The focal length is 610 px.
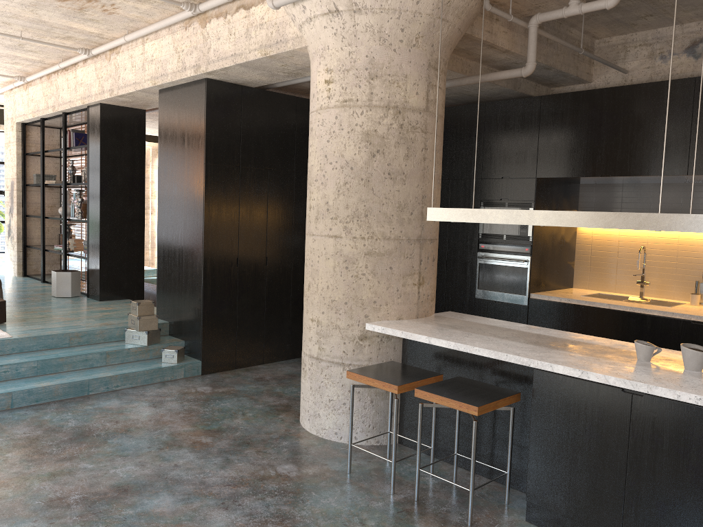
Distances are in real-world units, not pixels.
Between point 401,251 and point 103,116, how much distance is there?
5.20 metres

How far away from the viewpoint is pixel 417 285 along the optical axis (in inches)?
181

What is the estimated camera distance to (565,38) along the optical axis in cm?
644

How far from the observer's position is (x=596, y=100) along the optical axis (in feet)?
19.3

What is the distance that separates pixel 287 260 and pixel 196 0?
2.83m

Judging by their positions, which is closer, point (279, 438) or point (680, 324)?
point (279, 438)

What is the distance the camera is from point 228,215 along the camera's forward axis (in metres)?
6.36

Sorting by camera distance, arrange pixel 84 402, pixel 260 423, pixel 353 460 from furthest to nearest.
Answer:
pixel 84 402 → pixel 260 423 → pixel 353 460

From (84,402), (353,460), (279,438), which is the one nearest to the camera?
(353,460)

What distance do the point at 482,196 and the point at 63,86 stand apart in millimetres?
5959

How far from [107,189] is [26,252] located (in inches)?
134

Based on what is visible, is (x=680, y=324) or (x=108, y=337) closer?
(x=680, y=324)

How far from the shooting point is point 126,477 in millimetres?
3873

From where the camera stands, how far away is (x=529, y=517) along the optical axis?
11.4 feet

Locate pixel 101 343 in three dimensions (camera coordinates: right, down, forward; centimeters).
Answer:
(-256, 82, 625)

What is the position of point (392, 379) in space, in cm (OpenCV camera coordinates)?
(26, 73, 384)

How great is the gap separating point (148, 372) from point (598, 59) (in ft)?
17.8

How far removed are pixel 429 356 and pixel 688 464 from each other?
6.09 feet

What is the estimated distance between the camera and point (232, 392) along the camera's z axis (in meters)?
5.75

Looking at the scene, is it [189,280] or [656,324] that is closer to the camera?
[656,324]

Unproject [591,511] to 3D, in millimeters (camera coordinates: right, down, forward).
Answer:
(1265, 1309, 3211)

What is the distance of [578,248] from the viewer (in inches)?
280

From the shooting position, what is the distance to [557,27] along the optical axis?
630 cm
